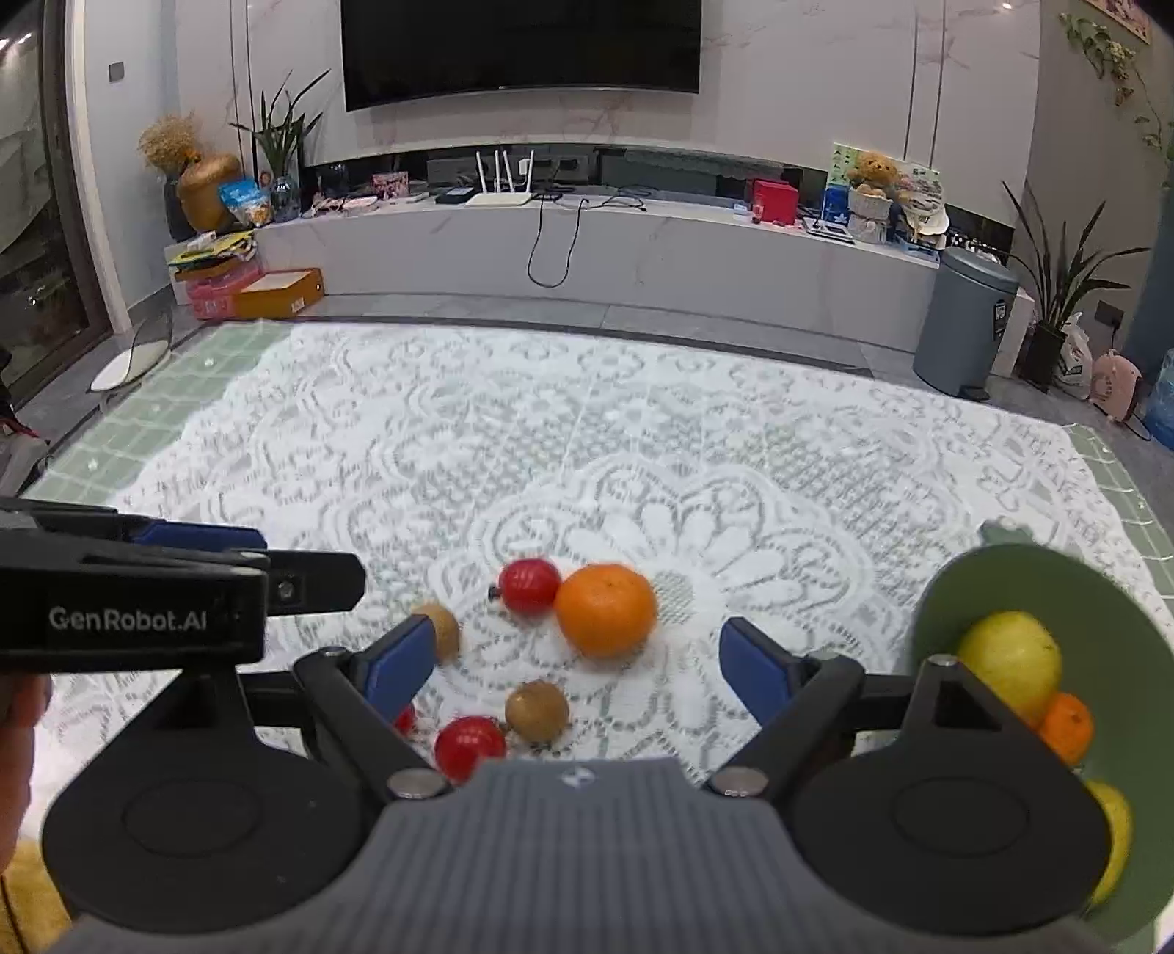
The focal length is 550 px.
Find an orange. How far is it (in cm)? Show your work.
Position in the image: (605, 607)
Opposite edges: (559, 624), (653, 593)
Apparent span = √((653 - 559)² + (624 - 593)²) = 99 px
Physical span ≈ 4.6 cm
Depth = focal length · physical span / apparent span = 550 · 4.6 / 99 = 25.6 cm
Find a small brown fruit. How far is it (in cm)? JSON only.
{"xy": [536, 707], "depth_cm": 21.9}
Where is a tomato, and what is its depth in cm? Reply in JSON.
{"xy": [470, 740], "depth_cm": 20.4}
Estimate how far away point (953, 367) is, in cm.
129.5
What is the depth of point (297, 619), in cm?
27.3
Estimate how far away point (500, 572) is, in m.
0.305
